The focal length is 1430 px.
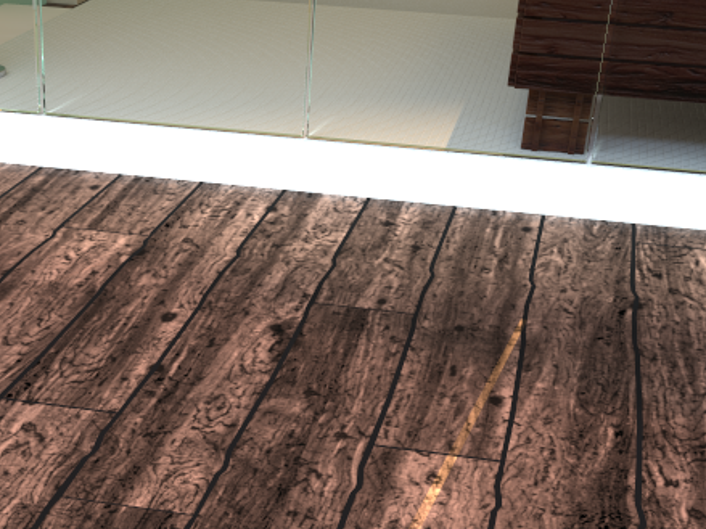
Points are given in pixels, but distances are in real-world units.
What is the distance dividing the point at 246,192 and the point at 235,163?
85 millimetres

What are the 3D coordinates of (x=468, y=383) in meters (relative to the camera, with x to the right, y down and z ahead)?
(0.21, 0.21, 2.55)

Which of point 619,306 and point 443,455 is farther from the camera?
point 619,306

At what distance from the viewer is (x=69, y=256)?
306cm

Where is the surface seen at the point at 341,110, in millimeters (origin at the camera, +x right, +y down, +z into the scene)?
(-30, -372, 3533)

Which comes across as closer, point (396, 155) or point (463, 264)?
point (463, 264)

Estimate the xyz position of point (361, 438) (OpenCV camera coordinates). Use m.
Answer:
(0.01, 0.28, 2.32)

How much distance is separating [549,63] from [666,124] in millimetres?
308

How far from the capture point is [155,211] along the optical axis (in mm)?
3383

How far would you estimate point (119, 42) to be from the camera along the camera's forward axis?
356 cm

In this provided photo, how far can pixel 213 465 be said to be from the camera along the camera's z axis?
2199mm

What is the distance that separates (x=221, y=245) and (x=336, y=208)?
405 millimetres

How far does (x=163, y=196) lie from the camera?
349 cm

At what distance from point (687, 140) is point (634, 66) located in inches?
8.5

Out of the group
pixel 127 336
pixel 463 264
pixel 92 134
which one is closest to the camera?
pixel 127 336

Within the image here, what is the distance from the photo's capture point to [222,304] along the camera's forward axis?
112 inches

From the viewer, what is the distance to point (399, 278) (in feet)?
9.98

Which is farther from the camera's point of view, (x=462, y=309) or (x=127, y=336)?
(x=462, y=309)

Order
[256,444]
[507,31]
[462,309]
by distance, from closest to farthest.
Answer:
[256,444]
[462,309]
[507,31]

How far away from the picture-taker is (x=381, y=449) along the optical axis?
2.29 m

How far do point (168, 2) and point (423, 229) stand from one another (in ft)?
2.74

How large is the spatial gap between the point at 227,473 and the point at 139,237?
3.71ft

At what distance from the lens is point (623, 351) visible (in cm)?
274
